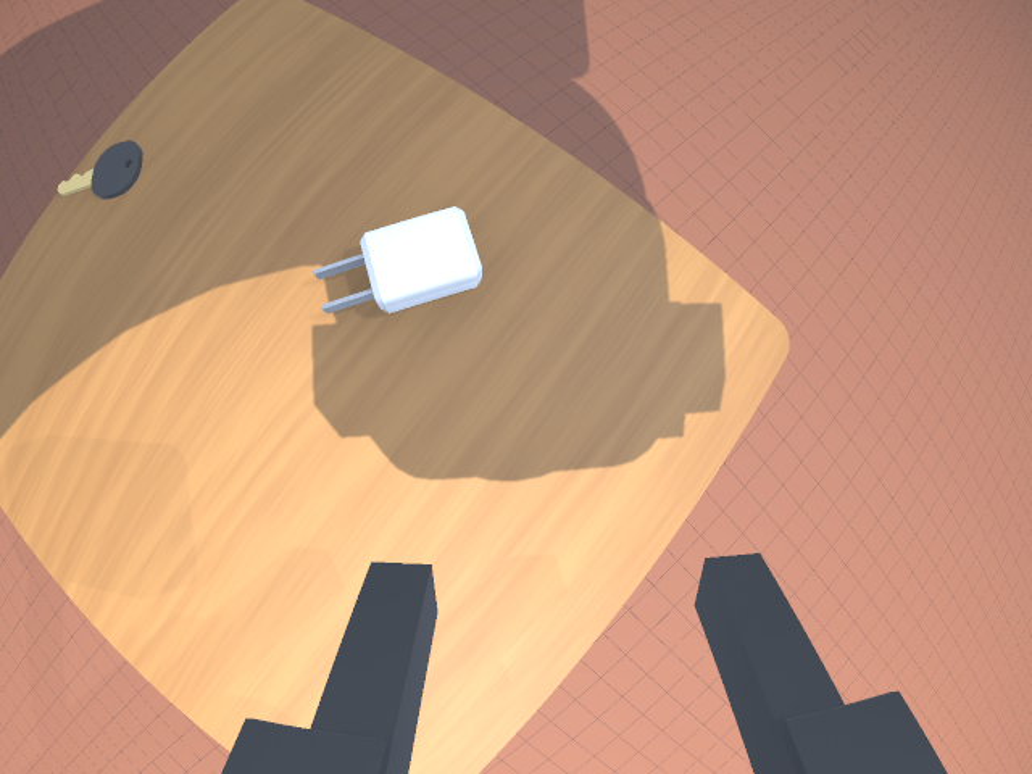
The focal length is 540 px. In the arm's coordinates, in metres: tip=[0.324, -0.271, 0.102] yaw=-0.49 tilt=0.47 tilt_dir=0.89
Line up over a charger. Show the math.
Charger: at (413, 262)
Going straight down, the gripper lands at: (538, 541)
Offset right in the picture ~ -0.042 m
Offset up in the picture ~ 0.089 m
Picture right, in the arm's axes = (cos(yaw), sin(yaw)) = (cos(-0.49), sin(-0.49)) = (0.882, -0.471)
Picture up, in the arm's axes = (-sin(yaw), cos(yaw)) = (0.471, 0.882)
Move = offset right * picture right + offset up * picture up = -0.042 * (0.882, -0.471) + 0.089 * (0.471, 0.882) = (0.005, 0.098) m
Target = tip + move = (0.324, -0.271) + (0.005, 0.098) = (0.329, -0.173) m
Length of the move = sqrt(0.005**2 + 0.098**2) = 0.098 m
Lined up already (within 0.02 m)? 0.098 >= 0.02, so no
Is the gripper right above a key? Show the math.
Key: at (108, 173)
Going straight down, the gripper lands at: (538, 541)
Offset right in the picture ~ -0.184 m
Offset up in the picture ~ 0.142 m
Picture right, in the arm's axes = (cos(yaw), sin(yaw)) = (cos(-0.49), sin(-0.49)) = (0.882, -0.471)
Picture up, in the arm's axes = (-sin(yaw), cos(yaw)) = (0.471, 0.882)
Move = offset right * picture right + offset up * picture up = -0.184 * (0.882, -0.471) + 0.142 * (0.471, 0.882) = (-0.095, 0.212) m
Target = tip + move = (0.324, -0.271) + (-0.095, 0.212) = (0.229, -0.059) m
Length of the move = sqrt((-0.095)**2 + 0.212**2) = 0.232 m
Lined up (within 0.02 m)? 0.232 >= 0.02, so no
